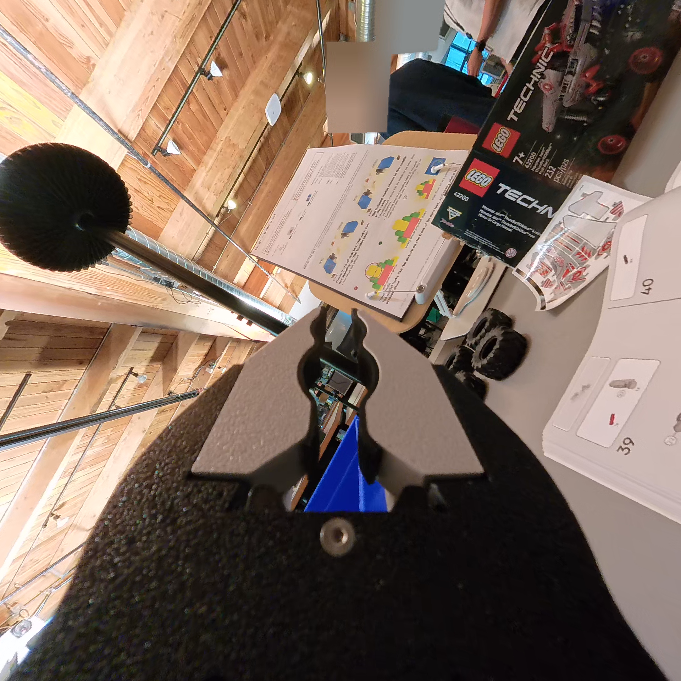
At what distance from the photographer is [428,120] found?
143.3 centimetres

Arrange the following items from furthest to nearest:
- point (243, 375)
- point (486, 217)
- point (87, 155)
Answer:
point (87, 155), point (486, 217), point (243, 375)

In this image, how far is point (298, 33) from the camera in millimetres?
3337

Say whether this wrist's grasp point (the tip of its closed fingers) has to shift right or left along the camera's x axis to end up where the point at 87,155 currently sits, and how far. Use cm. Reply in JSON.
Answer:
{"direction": "left", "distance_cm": 78.0}

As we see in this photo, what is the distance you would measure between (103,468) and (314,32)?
21.853ft

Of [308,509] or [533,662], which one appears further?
[308,509]

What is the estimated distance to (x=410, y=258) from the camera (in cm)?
44.7

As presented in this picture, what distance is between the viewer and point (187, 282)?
0.890 m

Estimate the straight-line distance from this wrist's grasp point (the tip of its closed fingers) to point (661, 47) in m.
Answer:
0.460

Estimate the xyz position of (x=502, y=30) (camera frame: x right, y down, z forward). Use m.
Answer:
(0.800, -1.530, 1.411)

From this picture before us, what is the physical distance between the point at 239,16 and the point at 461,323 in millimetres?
4157

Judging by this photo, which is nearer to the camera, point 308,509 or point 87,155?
point 308,509

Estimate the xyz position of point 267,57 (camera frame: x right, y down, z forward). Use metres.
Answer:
(-0.852, -3.290, 3.323)

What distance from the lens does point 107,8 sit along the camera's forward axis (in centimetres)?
192.9

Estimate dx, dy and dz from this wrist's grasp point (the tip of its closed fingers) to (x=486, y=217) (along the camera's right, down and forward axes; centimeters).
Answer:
(17.1, -13.0, 18.3)

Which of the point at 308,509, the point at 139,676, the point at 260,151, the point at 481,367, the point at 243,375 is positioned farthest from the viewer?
the point at 260,151

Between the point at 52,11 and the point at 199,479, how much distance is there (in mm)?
3099

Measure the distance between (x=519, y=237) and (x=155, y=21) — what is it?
312.3 cm

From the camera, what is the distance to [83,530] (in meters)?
4.372

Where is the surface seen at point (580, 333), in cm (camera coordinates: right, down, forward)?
(18.3, -0.5, 21.8)

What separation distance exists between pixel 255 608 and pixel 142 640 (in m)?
0.015

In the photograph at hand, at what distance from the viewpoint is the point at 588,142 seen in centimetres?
29.2

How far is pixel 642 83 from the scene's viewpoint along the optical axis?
0.961ft

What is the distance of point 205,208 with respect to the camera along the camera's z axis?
10.734 ft

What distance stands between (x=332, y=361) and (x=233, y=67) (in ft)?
12.780

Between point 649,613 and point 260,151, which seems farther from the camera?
point 260,151

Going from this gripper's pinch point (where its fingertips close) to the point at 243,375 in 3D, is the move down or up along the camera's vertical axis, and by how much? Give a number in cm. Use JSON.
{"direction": "down", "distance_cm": 2.6}
